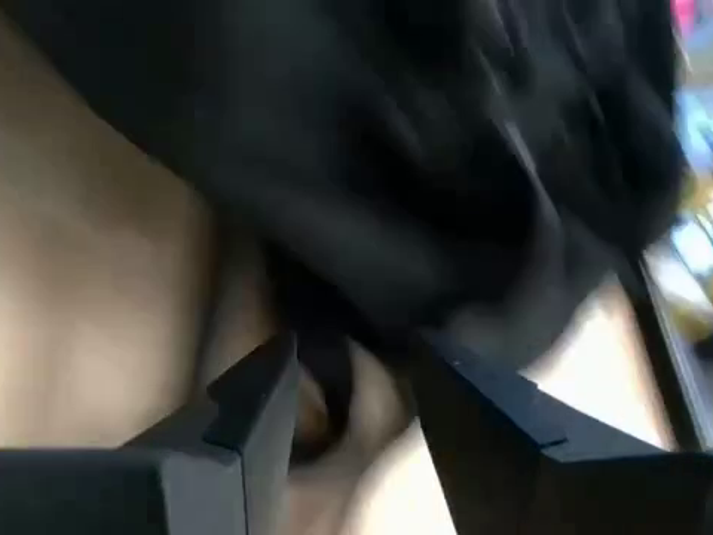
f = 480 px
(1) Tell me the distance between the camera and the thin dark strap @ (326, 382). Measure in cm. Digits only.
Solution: 22.9
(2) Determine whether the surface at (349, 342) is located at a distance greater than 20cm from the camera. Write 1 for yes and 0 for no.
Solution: 1
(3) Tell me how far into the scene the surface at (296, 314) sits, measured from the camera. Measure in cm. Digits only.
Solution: 23.6
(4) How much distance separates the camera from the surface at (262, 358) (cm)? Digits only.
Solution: 8.4
